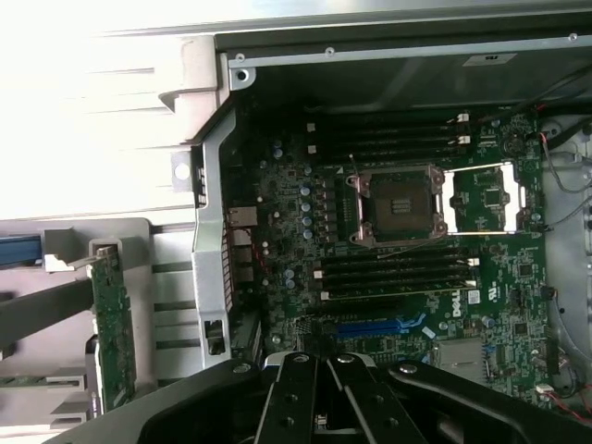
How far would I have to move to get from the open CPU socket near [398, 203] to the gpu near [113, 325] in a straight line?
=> 0.281 m
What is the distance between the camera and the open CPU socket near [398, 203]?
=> 0.350 m
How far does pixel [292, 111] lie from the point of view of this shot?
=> 0.334 m
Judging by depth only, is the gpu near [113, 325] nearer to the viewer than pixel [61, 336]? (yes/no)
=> yes
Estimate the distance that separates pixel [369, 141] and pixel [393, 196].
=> 0.057 m
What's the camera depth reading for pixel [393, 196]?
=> 0.350 m
